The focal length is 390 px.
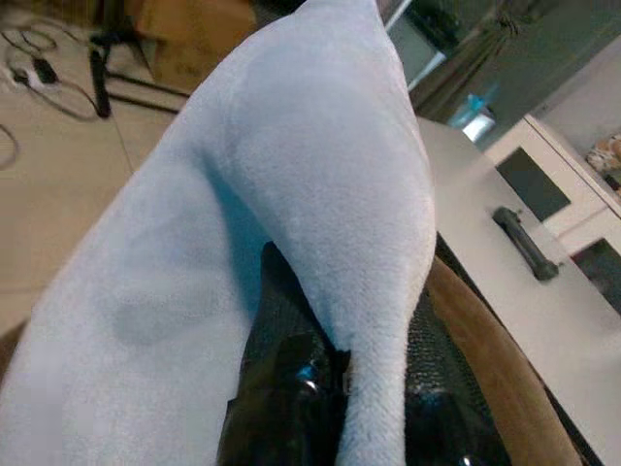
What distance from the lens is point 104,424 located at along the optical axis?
0.088m

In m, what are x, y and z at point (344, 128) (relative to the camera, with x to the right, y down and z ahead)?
(0.006, -0.018, 0.072)

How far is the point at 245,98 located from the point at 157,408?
74mm

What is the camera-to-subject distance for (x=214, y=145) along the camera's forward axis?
0.336 feet

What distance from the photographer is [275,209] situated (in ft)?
0.236

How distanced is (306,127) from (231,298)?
0.047 m

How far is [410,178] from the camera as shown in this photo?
2.70 inches

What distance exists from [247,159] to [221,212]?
0.024 meters

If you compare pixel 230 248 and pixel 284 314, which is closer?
pixel 284 314

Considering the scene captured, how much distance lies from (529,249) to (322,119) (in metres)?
1.009

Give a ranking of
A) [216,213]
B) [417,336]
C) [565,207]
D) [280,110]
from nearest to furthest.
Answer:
[417,336] → [280,110] → [216,213] → [565,207]

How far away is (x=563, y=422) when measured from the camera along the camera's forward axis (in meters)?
0.618

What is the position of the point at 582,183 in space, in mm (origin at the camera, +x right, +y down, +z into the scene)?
(784, -131, 1130)

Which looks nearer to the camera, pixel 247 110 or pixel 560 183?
pixel 247 110

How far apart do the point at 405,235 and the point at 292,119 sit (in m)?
0.034

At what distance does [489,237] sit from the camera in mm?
924

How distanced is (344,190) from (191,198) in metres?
0.059

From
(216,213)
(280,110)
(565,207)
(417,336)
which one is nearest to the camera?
(417,336)

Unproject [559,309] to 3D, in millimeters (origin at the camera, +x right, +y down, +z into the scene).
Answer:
(578, 184, 911)

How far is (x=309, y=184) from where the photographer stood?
0.068m

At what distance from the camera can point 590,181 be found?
45.68 inches

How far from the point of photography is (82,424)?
9.0 cm

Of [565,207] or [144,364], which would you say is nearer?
[144,364]
